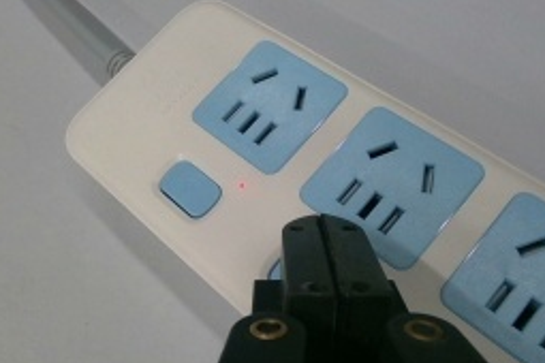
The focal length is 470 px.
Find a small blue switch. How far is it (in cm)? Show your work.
Location: (191, 188)
Edges: (177, 203), (203, 174)
Size in the image = sqrt((203 - 177)^2 + (203 - 174)^2) = 39 px
Real size: about 1.0 cm
Depth = focal length * real size / size in the image = 470 * 1.0 / 39 = 12.1 cm
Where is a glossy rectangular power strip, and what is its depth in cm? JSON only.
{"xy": [236, 137], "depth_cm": 12.9}
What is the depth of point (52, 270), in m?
0.160
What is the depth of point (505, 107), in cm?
14.7
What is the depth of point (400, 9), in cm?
16.8
